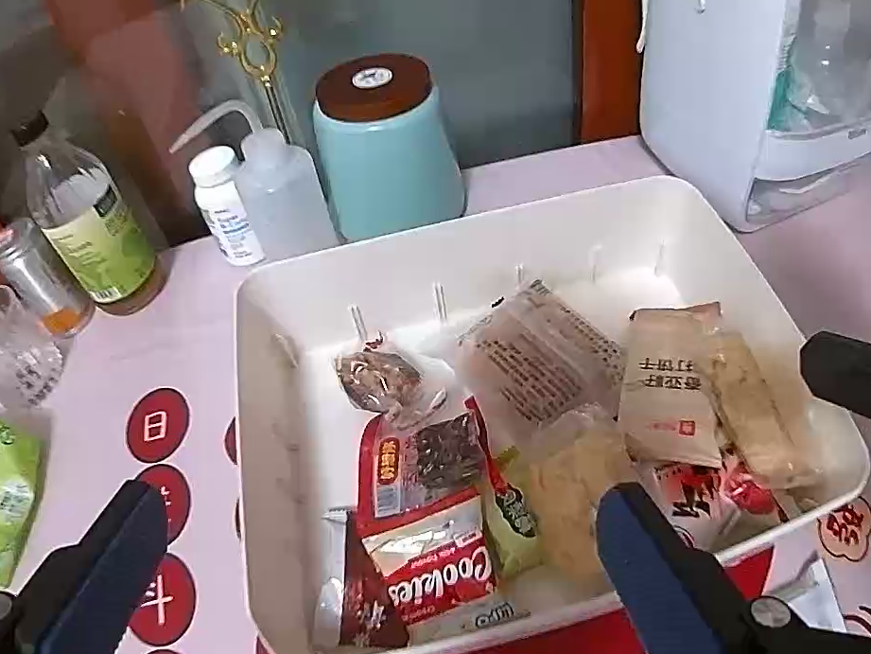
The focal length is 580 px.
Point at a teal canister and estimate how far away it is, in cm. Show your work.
Position in the image: (387, 154)
Endpoints: (320, 158), (446, 128)
Size in pixels = sqrt((446 - 320)^2 + (158 - 128)^2) = 130 px
Physical size: about 9.6 cm
Distance = focal length * physical size / size in pixels = 580 * 9.6 / 130 = 42.8 cm
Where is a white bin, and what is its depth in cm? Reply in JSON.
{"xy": [276, 410], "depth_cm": 35.6}
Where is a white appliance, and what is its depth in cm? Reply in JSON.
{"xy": [740, 50], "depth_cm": 30.4}
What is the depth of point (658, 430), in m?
0.281
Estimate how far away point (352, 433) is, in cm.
37.8
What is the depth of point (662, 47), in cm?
38.5
